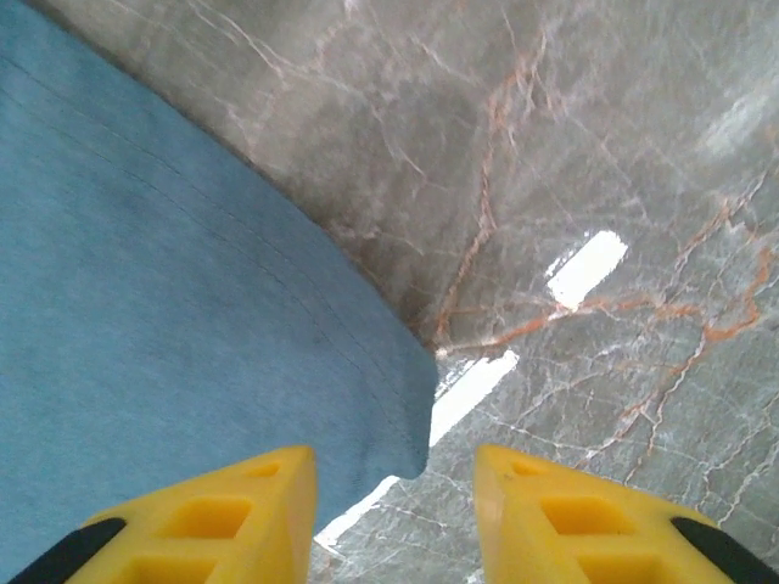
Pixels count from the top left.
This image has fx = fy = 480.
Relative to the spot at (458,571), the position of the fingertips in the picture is higher.
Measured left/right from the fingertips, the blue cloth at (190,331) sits 53mm left.
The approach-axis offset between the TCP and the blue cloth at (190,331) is 37mm.
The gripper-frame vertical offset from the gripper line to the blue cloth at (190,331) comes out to 9mm up.
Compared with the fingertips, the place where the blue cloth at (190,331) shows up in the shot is higher.
